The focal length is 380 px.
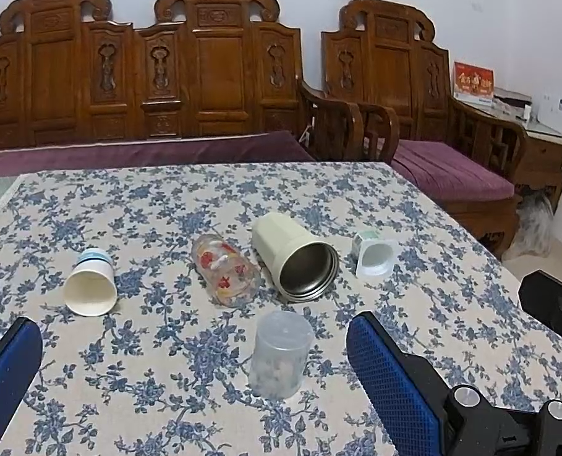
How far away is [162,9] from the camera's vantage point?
4.332 ft

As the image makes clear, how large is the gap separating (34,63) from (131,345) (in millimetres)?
1443

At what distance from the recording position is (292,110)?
158.1cm

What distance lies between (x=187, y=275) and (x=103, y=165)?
0.838 meters

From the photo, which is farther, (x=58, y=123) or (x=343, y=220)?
(x=58, y=123)

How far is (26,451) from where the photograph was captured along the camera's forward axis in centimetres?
25.9

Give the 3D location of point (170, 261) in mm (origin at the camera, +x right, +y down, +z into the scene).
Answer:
(-169, 52, 569)

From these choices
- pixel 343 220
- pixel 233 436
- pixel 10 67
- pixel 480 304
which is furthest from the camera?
pixel 10 67

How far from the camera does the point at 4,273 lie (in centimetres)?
47.6

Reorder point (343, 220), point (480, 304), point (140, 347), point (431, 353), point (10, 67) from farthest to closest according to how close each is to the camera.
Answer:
point (10, 67) → point (343, 220) → point (480, 304) → point (431, 353) → point (140, 347)

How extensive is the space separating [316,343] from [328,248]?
13.3cm

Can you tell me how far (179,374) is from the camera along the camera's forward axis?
38.6 centimetres

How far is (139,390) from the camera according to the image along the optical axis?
14.09 inches

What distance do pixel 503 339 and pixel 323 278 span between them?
0.972 feet

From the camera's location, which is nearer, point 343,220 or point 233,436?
point 233,436

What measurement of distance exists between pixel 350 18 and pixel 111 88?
1.104 m

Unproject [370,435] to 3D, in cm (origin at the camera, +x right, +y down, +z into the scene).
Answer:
(10.3, 21.2, 34.6)

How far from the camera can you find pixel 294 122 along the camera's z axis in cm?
159.6

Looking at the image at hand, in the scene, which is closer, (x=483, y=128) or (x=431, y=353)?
(x=431, y=353)

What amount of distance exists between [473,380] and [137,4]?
5.411 ft

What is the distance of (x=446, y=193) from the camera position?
1215 millimetres

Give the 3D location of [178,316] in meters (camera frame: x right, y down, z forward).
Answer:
(-0.128, 0.115, 0.470)

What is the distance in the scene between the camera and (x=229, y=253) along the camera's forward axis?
1.635 feet
